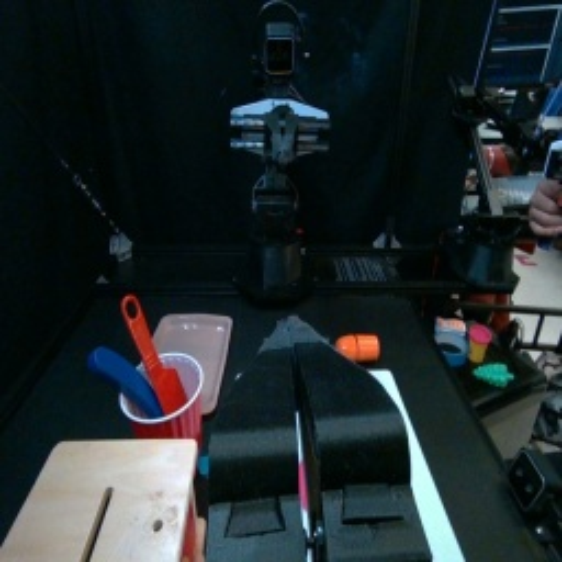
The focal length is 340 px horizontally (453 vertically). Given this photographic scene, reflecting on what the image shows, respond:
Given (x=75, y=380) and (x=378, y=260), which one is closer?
(x=75, y=380)

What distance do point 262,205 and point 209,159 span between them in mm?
234

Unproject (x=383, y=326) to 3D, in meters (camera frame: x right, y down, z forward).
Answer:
(0.193, 0.058, 0.663)

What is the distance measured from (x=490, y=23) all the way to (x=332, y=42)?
1.152ft

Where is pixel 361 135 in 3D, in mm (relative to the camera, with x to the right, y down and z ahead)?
(185, -268, 811)

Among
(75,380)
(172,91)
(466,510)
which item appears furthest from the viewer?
(172,91)

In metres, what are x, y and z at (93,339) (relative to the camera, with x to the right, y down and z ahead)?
(-0.353, 0.074, 0.633)

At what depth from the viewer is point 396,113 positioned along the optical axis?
0.80 meters

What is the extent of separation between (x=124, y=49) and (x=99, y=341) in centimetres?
47.8

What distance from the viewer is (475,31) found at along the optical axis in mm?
753

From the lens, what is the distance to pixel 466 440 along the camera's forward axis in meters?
0.47

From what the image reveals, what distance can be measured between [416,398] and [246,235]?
0.52 metres

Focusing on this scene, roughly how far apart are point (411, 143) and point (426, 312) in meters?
0.31

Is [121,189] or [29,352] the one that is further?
[121,189]

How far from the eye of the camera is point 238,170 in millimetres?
832

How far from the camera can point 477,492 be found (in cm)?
41.2

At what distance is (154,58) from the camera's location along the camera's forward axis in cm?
75.0

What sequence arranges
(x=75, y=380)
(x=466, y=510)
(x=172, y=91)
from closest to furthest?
(x=466, y=510), (x=75, y=380), (x=172, y=91)

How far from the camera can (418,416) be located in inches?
19.69

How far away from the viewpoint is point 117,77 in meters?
0.76

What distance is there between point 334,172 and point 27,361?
685mm

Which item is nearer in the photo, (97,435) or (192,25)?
(97,435)

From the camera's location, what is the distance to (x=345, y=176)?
84.2 cm
